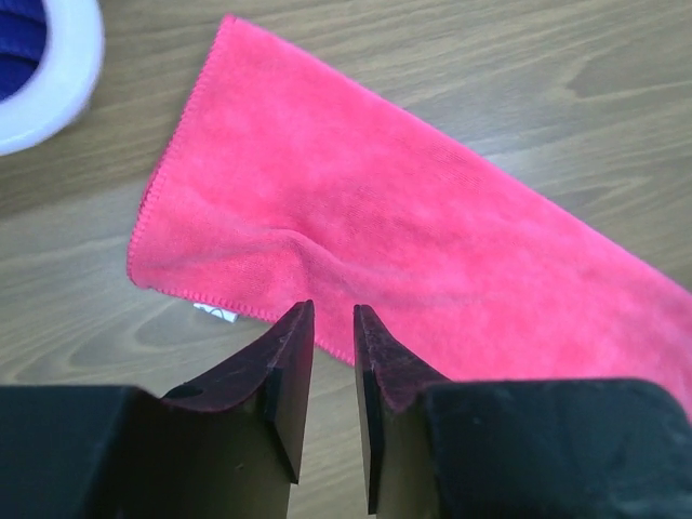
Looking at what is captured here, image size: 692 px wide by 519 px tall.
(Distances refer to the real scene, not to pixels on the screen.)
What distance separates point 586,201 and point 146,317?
27.9 centimetres

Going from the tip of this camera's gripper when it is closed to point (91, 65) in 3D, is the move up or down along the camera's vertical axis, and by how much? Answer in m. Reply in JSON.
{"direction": "up", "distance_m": 0.076}

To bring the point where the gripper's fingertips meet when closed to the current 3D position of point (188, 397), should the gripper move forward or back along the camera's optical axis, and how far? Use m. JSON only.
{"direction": "back", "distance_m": 0.080}

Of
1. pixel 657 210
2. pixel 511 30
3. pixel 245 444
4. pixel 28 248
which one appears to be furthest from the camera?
pixel 657 210

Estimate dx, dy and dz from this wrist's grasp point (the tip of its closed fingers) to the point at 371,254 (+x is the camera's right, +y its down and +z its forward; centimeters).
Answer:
(1.8, -2.2, 8.9)

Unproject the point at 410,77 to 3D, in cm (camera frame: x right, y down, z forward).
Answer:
(3.6, -11.1, 24.8)

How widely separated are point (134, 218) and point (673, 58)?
13.89 inches

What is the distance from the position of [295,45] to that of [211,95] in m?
0.055

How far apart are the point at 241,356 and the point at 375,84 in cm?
19.9

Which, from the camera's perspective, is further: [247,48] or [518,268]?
[518,268]

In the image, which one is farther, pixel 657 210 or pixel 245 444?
pixel 657 210

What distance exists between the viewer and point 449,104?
25.3 centimetres

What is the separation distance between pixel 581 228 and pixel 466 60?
0.127 meters

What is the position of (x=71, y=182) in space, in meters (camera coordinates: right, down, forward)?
(-0.146, -0.044, 0.220)

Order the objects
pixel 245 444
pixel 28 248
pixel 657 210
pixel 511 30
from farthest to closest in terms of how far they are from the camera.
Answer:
pixel 657 210, pixel 511 30, pixel 28 248, pixel 245 444

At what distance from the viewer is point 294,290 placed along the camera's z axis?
9.06 inches

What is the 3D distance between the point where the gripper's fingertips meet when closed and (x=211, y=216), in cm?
10.5

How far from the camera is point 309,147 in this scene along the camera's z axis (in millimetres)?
229

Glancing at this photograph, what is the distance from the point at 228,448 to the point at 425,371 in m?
0.042

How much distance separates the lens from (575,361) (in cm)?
27.0

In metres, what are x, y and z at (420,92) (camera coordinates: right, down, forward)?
(0.042, -0.102, 0.249)

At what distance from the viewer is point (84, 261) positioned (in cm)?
22.4

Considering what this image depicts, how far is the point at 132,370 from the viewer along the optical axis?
0.232 metres

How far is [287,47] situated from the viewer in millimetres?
228

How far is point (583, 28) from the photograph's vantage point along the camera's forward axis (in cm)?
26.5

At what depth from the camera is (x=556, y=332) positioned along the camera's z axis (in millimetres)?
266

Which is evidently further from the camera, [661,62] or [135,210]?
[661,62]
